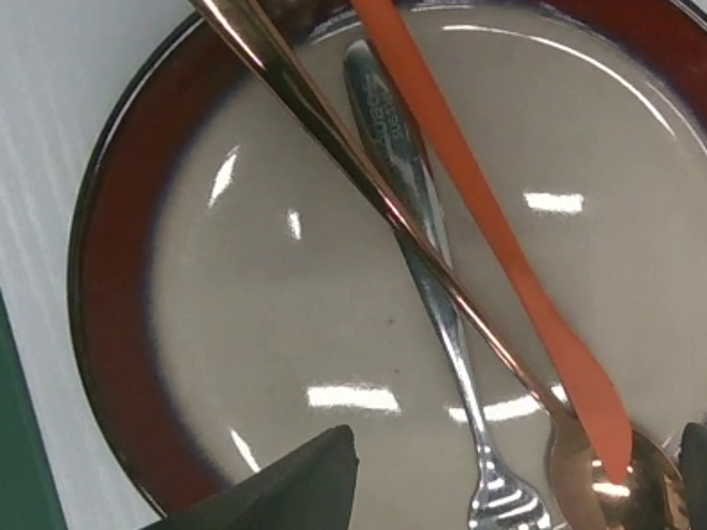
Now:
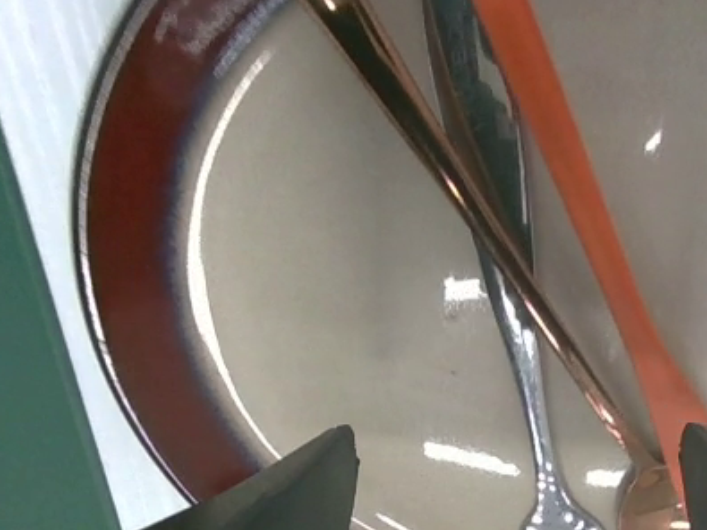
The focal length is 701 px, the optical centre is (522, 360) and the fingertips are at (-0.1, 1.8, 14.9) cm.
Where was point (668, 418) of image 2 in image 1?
[573, 371]
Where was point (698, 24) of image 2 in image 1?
[538, 73]
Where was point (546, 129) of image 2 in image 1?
[449, 157]
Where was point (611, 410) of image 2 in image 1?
[530, 377]
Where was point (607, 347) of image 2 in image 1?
[515, 322]
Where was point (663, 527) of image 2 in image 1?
[586, 466]
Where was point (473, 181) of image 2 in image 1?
[398, 201]
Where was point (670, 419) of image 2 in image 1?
[575, 372]
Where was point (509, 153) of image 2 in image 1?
[420, 177]
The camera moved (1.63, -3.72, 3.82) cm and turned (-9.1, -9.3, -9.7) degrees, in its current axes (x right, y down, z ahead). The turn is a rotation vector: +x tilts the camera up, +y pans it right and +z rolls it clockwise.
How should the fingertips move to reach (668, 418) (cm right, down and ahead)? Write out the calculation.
Same point in image 1: (573, 371)
Lens distortion: small
Without the rotation = (573, 371) rotated by (9.1, 9.3, 9.7) degrees = (697, 277)
Disparity in y = 277 - 418 = -141 px
Pixels from centre = 277 - 360 = -83 px
Depth = (focal length * move down - pixels from centre * move ahead) / disparity = (701 * (-3.72) - (-83) * 3.82) / (-141) = (-2607.72 - (-317.06)) / (-141) = -2290.66 / (-141) = 16.2 cm
Right of the camera = (x - centre x) * depth / focal length = (668 - 522) * 16.2 / 701 = 3.4 cm
Down from the camera = (y - centre y) * depth / focal length = (418 - 360) * 16.2 / 701 = 1.3 cm
Offset = (right, down, depth) - fingertips = (3.4, 1.3, 16.2) - (-0.1, 1.8, 14.9) = (3.5, -0.5, 1.3) cm
If I closed now, would that point be between the fingertips? maybe
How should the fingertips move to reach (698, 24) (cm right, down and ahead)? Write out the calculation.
Same point in image 1: (538, 73)
Lens distortion: small
Without the rotation = (538, 73) rotated by (9.1, 9.3, 9.7) degrees = (723, -58)
Disparity in y = -58 - 24 = -82 px
Pixels from centre = -58 - 360 = -418 px
Depth = (focal length * move down - pixels from centre * move ahead) / disparity = (701 * (-3.72) - (-418) * 3.82) / (-82) = (-2607.72 - (-1596.76)) / (-82) = -1010.96 / (-82) = 12.3 cm
Right of the camera = (x - centre x) * depth / focal length = (698 - 522) * 12.3 / 701 = 3.1 cm
Down from the camera = (y - centre y) * depth / focal length = (24 - 360) * 12.3 / 701 = -5.9 cm
Offset = (right, down, depth) - fingertips = (3.1, -5.9, 12.3) - (-0.1, 1.8, 14.9) = (3.2, -7.7, -2.6) cm
If I closed now, would that point be between the fingertips? no
